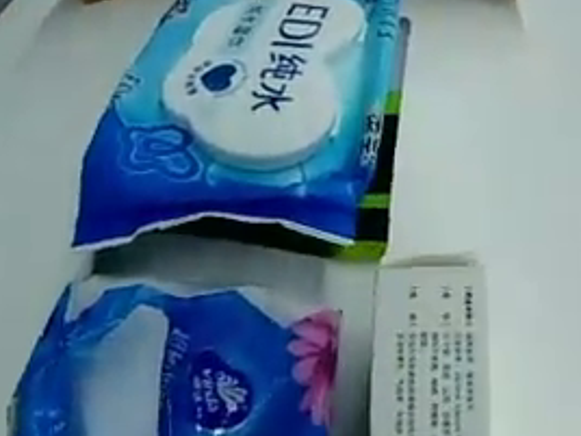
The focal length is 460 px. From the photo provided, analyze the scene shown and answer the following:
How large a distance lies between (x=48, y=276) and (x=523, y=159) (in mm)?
221

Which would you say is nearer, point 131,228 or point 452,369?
point 452,369

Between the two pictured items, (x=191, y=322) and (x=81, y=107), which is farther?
(x=81, y=107)

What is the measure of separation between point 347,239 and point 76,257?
4.77 inches

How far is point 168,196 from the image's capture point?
0.484ft

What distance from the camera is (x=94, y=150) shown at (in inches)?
6.23

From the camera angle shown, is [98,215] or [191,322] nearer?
[191,322]

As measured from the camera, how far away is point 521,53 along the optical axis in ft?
0.786

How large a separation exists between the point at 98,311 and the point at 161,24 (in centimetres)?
15.6

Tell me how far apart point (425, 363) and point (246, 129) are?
10.4cm

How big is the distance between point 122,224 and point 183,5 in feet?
0.433

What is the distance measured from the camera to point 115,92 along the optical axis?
0.182 m

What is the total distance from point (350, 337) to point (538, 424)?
0.262ft

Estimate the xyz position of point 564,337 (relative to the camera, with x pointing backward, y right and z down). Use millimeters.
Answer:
(-156, 109, 44)

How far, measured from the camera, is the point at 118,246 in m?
0.186

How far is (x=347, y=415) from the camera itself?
0.148 meters

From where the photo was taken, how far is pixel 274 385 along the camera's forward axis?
106mm

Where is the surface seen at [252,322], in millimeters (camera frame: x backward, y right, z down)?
(-113, -10, 25)

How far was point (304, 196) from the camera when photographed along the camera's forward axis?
14.5 centimetres

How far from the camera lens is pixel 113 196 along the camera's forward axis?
14.9cm

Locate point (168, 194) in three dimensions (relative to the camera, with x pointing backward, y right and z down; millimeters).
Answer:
(-148, -40, -10)

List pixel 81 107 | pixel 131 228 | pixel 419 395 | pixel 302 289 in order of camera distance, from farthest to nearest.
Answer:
pixel 81 107 > pixel 302 289 > pixel 131 228 > pixel 419 395

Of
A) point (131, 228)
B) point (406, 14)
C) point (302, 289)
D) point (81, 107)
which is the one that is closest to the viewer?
point (131, 228)
